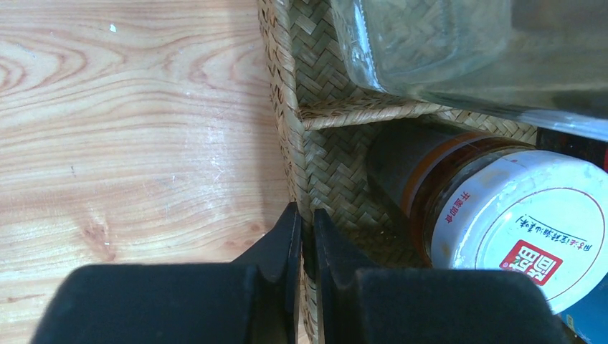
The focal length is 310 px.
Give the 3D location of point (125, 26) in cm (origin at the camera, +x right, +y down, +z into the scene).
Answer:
(-8.9, -7.2, 14.7)

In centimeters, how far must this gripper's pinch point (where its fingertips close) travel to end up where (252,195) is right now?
4.8

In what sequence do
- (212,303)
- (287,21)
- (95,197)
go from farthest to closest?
(95,197), (287,21), (212,303)

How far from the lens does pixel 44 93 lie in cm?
15.2

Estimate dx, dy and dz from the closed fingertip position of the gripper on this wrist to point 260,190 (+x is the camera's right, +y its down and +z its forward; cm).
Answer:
(-2.8, -0.9, 3.4)

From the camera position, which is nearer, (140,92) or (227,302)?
(227,302)

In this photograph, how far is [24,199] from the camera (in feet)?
0.550

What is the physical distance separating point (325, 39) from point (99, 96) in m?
0.119

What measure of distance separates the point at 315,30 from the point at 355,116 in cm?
7.2

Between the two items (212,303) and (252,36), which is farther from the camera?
(252,36)

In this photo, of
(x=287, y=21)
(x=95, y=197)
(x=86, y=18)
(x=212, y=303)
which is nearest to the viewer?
(x=212, y=303)

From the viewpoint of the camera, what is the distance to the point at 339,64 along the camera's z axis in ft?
0.544

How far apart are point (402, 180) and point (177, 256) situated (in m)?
0.143

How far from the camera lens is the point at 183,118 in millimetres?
164

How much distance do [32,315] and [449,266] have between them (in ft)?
0.800

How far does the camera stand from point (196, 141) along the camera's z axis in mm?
169

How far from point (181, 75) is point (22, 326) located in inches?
7.44

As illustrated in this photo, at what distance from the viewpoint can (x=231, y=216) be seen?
186 millimetres

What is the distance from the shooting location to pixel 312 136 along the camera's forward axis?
0.176 meters

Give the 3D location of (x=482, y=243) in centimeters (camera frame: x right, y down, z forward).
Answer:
(5.3, 2.1, 9.4)

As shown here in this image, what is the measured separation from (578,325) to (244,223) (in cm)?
20.3

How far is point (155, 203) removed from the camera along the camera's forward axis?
178 mm

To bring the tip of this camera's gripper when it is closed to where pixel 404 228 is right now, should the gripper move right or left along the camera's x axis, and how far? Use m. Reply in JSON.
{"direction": "right", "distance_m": 0.042}

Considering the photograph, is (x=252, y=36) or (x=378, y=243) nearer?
(x=252, y=36)

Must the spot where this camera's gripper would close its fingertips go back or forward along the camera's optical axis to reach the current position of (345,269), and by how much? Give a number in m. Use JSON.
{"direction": "back", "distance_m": 0.072}

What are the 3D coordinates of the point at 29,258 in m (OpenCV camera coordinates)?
(-0.164, 0.049, 0.179)

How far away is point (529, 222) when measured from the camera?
93 millimetres
